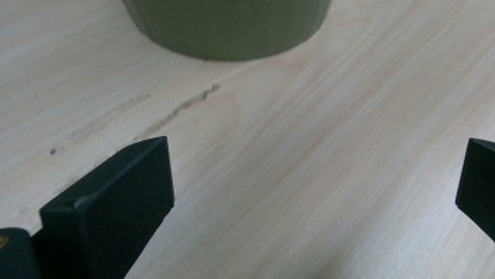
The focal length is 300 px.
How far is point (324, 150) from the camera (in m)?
0.175
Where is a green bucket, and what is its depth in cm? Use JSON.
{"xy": [220, 11], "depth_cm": 16.7}
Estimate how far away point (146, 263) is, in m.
0.135
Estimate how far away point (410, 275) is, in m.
0.143
